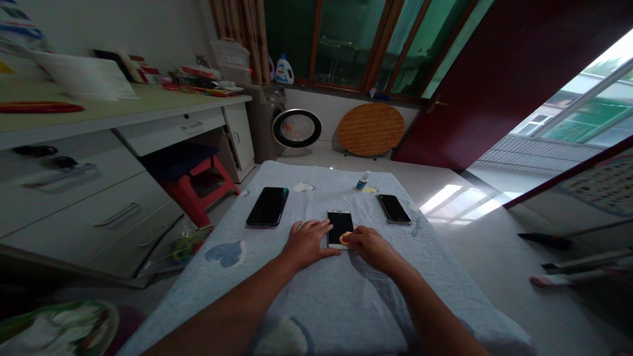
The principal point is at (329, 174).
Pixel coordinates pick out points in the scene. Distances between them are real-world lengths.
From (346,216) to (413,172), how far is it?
174.4 centimetres

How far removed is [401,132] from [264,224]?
2070mm

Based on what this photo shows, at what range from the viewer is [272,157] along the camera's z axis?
5.299ft

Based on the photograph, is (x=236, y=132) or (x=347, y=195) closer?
(x=347, y=195)

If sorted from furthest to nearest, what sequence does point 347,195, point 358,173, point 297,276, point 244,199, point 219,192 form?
1. point 219,192
2. point 358,173
3. point 347,195
4. point 244,199
5. point 297,276

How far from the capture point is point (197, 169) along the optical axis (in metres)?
0.769

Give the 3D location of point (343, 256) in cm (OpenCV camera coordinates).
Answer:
(3.2, 24.4, 34.6)

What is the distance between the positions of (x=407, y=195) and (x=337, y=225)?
33.3 cm

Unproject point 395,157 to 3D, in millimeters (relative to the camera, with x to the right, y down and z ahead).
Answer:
(925, -340, 2171)

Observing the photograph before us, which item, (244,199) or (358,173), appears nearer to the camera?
(244,199)

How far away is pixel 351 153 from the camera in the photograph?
2.095 metres

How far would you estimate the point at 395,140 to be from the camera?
1967 millimetres

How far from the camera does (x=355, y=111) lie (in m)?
1.790

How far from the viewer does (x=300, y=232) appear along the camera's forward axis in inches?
13.46

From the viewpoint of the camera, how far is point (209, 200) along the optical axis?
895 millimetres

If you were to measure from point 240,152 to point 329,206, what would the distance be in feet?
3.048

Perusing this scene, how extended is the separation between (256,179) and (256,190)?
73mm

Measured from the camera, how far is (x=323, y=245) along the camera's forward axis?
0.369 metres

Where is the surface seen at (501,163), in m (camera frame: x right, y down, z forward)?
(3.670, -0.342, 3.269)

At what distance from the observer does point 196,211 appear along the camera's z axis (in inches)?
32.83

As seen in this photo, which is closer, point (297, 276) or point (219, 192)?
point (297, 276)

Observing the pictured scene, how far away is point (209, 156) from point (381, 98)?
190.0 cm

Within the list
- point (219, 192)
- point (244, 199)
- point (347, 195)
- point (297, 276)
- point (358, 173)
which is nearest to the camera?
point (297, 276)
